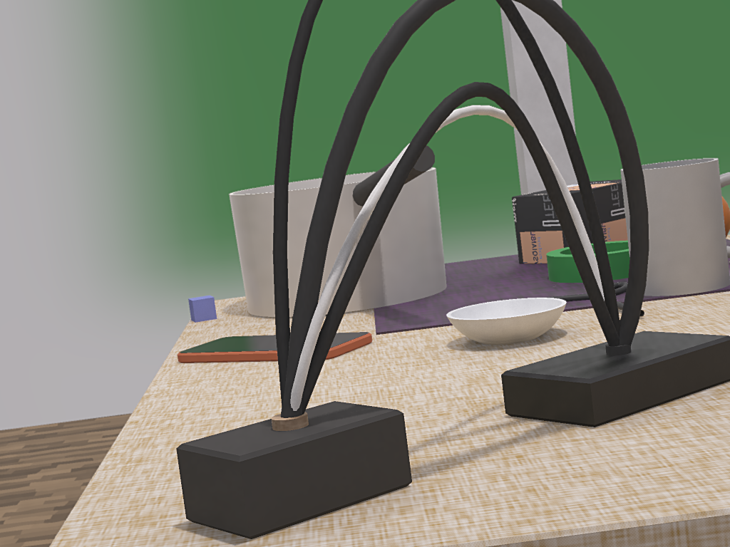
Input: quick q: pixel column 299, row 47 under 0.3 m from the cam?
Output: no
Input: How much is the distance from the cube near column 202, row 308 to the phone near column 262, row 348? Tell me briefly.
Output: roughly 0.277 m
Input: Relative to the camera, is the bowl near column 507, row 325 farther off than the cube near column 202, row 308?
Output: no
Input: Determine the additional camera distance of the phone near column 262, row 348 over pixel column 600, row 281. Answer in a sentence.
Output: It's 0.275 m farther away.
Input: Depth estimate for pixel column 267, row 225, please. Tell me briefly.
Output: Looks like 1.275 m.
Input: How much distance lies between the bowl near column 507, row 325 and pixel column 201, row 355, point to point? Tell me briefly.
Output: Somewhere around 0.253 m.
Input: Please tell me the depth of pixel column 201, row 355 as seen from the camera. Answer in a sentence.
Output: The camera is 1.089 m from pixel column 201, row 355.
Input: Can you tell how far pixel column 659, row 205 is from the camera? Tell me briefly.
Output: Roughly 1.116 m.
